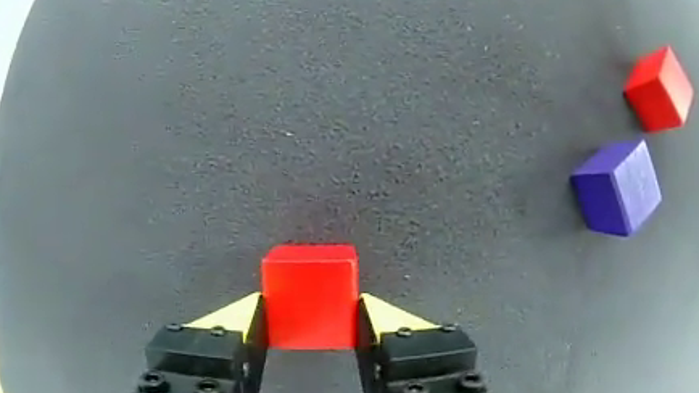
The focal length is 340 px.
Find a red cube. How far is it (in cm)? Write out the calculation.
Pixel: (310, 295)
Edges: (264, 297), (358, 297)
Span in pixels = 358 - 264 = 94 px
Real span ≈ 2.8 cm
Distance = focal length × real span / span in pixels = 340 × 2.8 / 94 = 10.1 cm
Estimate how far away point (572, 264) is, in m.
0.119
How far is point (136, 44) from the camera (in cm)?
14.2
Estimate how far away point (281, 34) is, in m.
0.136
